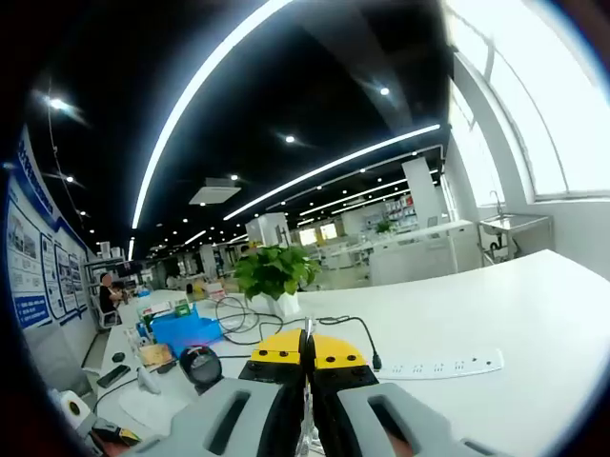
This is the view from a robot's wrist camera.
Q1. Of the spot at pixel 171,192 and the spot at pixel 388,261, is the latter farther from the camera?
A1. no

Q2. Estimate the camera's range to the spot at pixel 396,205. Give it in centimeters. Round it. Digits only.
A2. 482

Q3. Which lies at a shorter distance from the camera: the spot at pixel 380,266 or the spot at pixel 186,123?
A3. spot at pixel 380,266

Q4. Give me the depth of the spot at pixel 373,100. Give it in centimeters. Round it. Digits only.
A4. 241

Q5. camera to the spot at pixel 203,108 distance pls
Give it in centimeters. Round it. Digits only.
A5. 184

